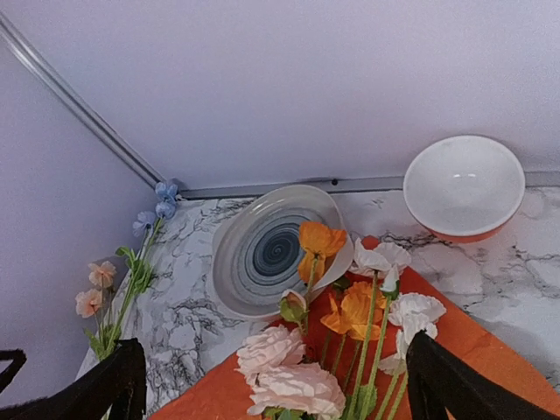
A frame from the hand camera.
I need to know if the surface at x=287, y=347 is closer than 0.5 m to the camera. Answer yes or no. Yes
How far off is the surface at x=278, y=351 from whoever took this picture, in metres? 0.236 m
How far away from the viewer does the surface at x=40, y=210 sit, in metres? 0.486 m
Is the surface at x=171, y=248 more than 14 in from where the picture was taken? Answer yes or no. Yes
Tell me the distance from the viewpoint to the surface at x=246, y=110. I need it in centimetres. 38.6 cm
